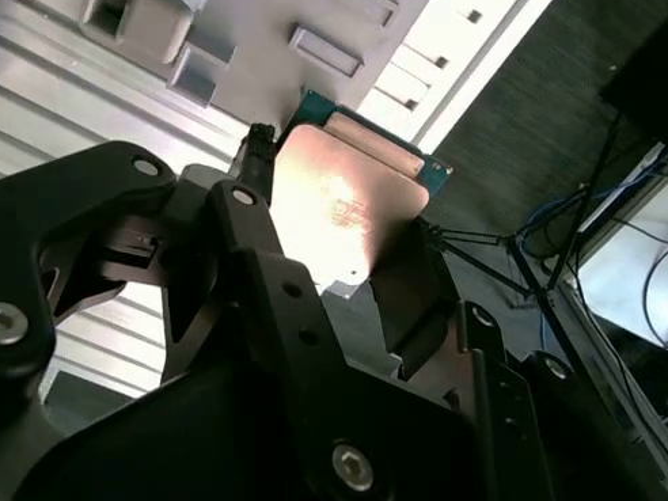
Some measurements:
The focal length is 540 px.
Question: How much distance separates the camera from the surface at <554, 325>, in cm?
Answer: I'd say 114.8 cm.

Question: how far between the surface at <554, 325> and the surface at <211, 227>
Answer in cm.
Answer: Somewhere around 116.1 cm.

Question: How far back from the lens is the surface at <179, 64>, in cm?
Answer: That's 36.8 cm.

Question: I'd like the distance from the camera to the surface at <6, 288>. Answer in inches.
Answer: Estimated at 2.5 in.

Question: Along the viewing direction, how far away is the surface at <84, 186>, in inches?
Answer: About 3.5 in.

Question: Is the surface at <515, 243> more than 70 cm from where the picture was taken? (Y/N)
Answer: Y

